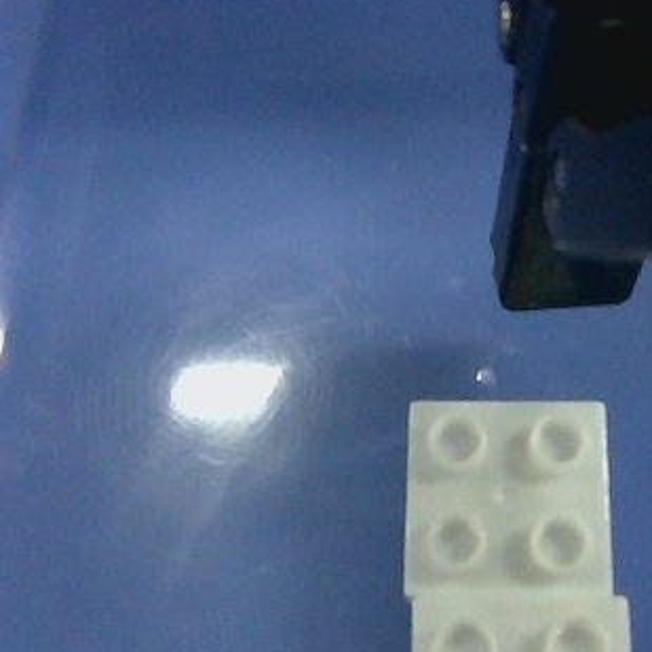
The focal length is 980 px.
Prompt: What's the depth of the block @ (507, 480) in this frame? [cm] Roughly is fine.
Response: 15 cm

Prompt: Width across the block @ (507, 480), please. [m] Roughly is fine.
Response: 0.03 m

